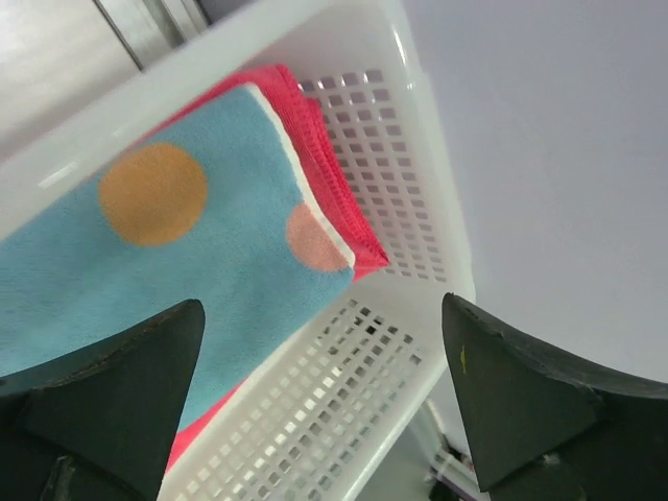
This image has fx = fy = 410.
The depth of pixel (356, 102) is 203 mm.
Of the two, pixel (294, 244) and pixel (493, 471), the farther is pixel (294, 244).
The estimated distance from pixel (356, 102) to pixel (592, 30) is 101 mm.
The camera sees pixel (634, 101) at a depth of 147 mm.
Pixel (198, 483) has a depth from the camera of 296 mm.
